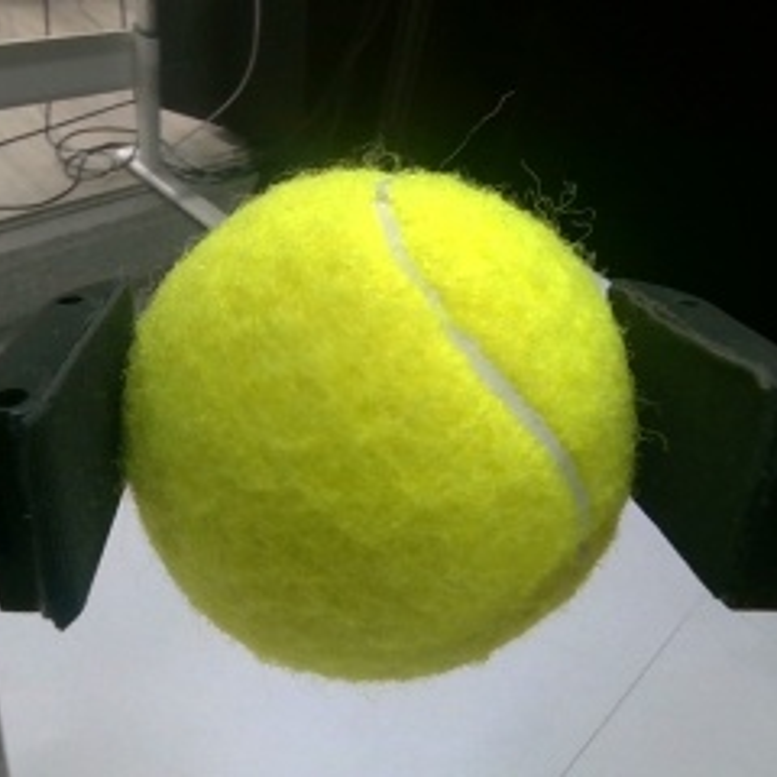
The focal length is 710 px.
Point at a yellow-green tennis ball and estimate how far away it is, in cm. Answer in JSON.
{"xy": [377, 396], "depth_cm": 7.8}
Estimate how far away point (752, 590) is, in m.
0.09
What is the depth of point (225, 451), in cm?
8.4
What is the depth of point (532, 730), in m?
0.33
